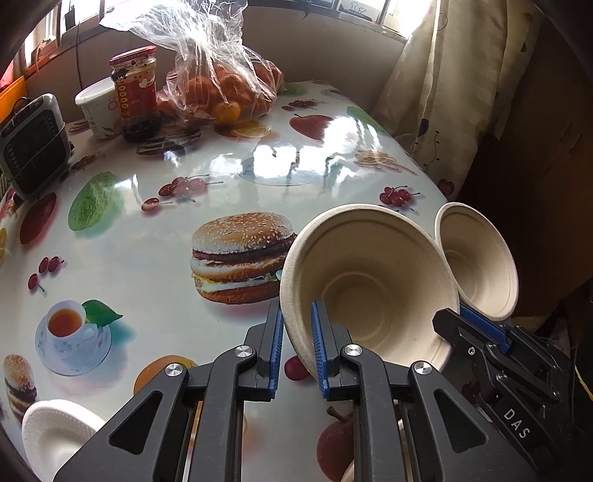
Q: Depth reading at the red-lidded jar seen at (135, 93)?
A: approximately 182 mm
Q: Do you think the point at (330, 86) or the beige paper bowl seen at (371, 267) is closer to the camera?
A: the beige paper bowl seen at (371, 267)
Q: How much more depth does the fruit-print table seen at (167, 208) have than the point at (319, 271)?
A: approximately 37 mm
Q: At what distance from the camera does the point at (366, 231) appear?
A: approximately 163 mm
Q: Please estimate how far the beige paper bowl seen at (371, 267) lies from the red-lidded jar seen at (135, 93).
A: approximately 334 mm
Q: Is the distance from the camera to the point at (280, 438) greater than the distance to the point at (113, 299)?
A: no
